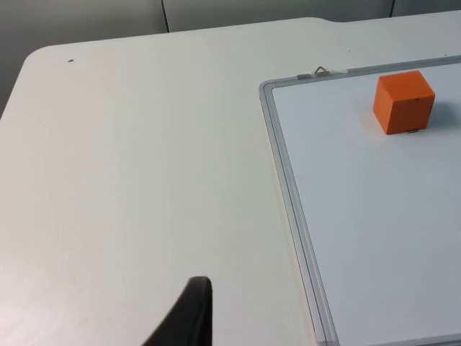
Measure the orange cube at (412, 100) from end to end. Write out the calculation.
True size ≈ 7.1 cm
Edges: (374, 107), (434, 97)
Size in pixels = √((434 − 374)² + (107 − 97)²) = 61 px
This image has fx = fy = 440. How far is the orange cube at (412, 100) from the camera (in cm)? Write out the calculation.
Distance from the camera = focal length × true size / size in pixels = 440 × 7.1 / 61 = 51.2 cm
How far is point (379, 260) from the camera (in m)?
0.425
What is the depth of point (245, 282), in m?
0.425
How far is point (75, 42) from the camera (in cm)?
80.4
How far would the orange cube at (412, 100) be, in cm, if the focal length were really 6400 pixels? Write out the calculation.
Distance from the camera = focal length × true size / size in pixels = 6400 × 7.1 / 61 = 744.9 cm
